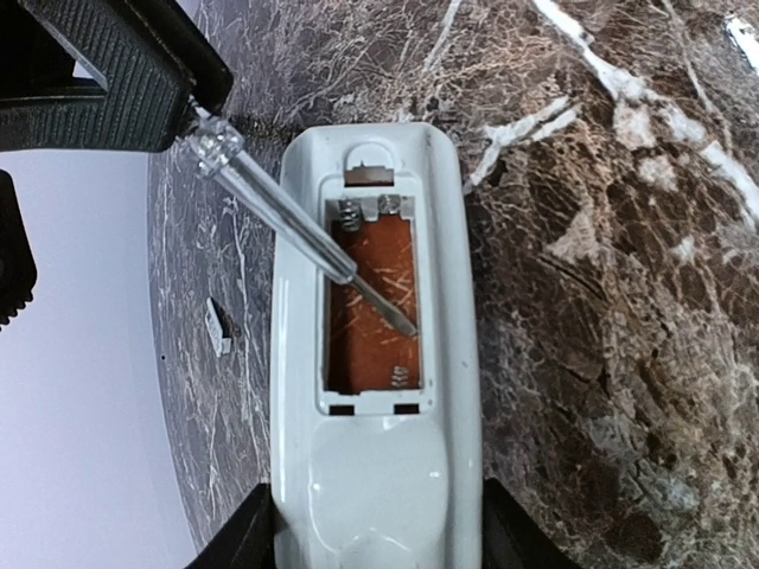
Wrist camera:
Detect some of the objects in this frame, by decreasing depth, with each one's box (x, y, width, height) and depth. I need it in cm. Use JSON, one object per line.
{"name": "small white plastic piece", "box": [205, 298, 26, 60], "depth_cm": 28.0}
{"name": "small white plastic piece", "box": [270, 123, 213, 446], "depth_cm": 7.8}

